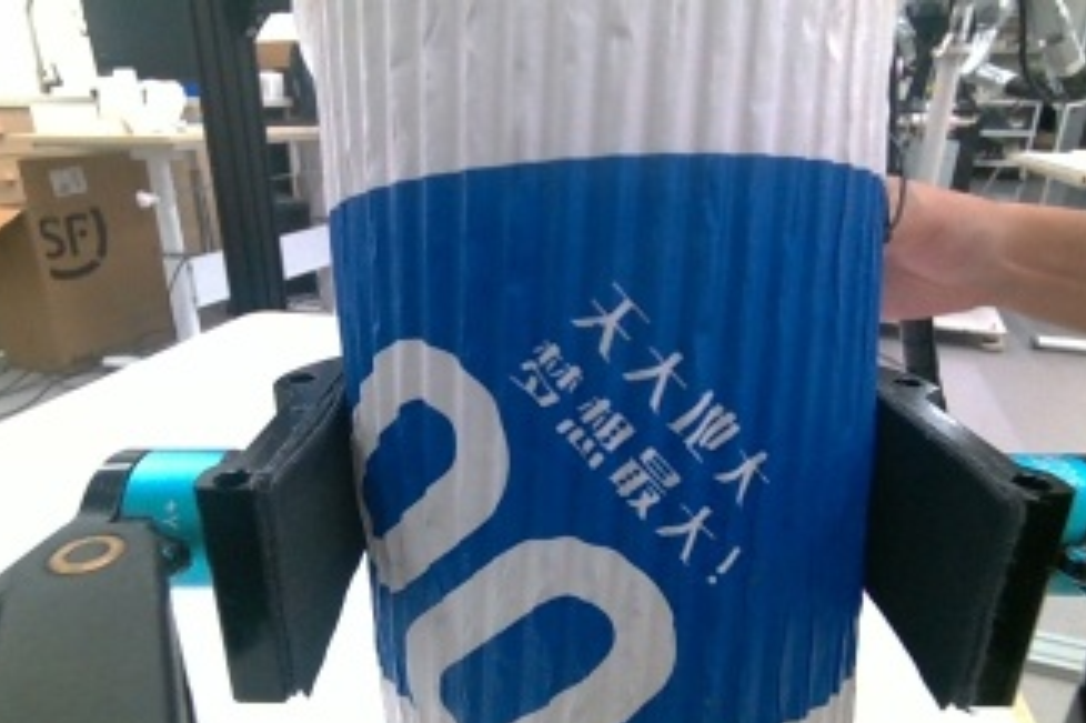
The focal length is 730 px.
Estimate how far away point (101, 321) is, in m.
2.37
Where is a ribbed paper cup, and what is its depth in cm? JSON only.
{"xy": [604, 158], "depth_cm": 6.2}
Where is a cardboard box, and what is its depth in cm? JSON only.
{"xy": [64, 248], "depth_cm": 223.3}
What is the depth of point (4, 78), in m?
2.91
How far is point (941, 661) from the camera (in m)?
0.08
